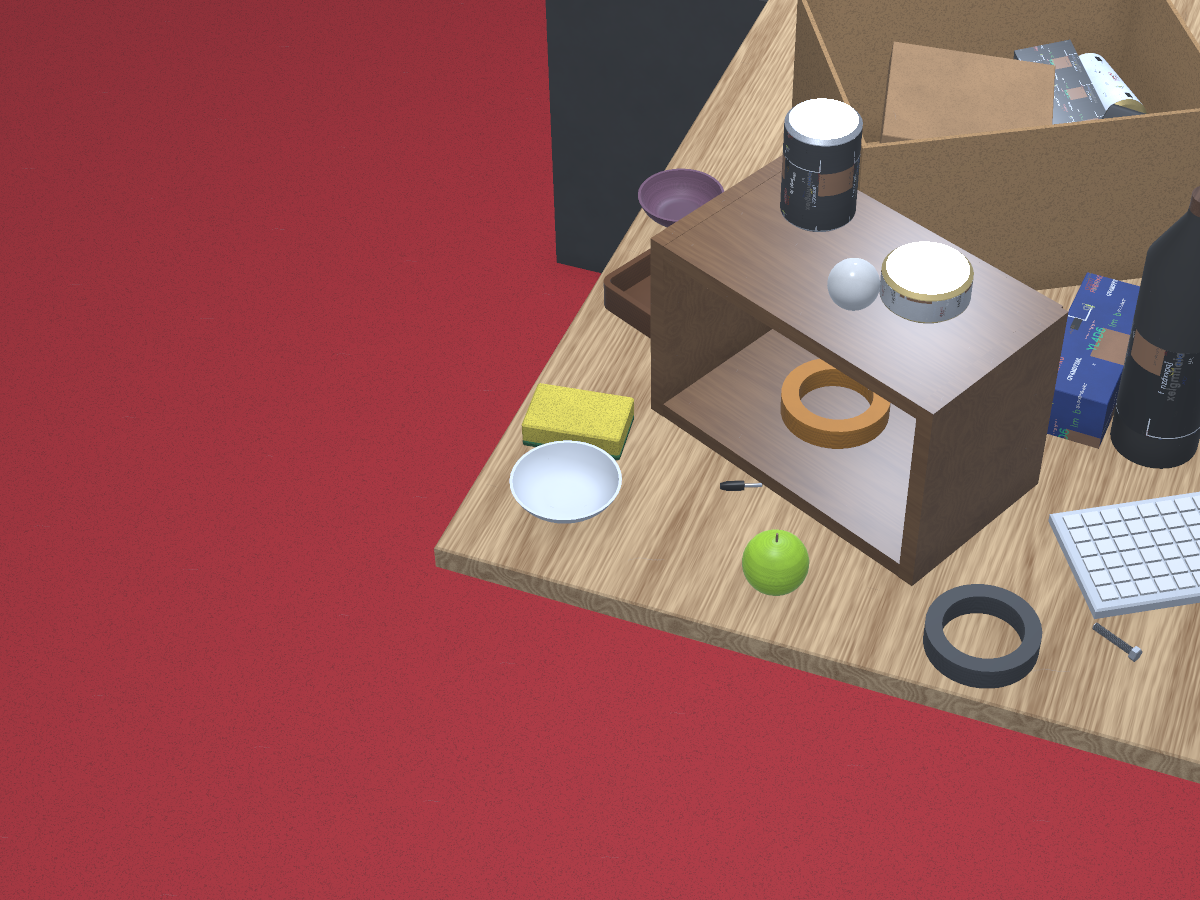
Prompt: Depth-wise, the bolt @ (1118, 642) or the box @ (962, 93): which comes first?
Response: bolt

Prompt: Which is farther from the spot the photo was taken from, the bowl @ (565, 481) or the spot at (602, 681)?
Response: spot at (602, 681)

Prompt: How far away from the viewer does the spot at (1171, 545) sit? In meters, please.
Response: 2.0

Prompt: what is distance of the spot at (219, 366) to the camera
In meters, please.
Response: 3.6

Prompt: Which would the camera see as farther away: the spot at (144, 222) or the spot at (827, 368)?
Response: spot at (144, 222)

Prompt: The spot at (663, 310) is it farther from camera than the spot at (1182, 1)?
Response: nope

